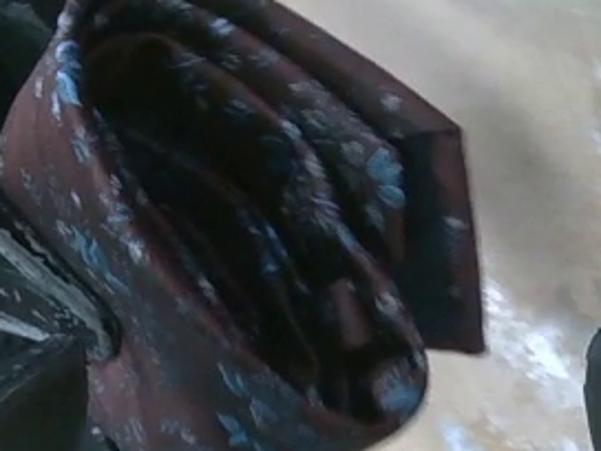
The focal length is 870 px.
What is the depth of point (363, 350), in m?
0.161
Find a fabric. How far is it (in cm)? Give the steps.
Location: (250, 191)
Endpoints: (78, 275), (452, 123)
Size in pixels = sqrt((452 - 78)^2 + (275 - 123)^2) = 404 px
Physical size: about 7.8 cm
Distance = focal length * physical size / size in pixels = 870 * 7.8 / 404 = 16.8 cm
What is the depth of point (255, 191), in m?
0.176
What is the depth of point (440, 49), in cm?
33.5
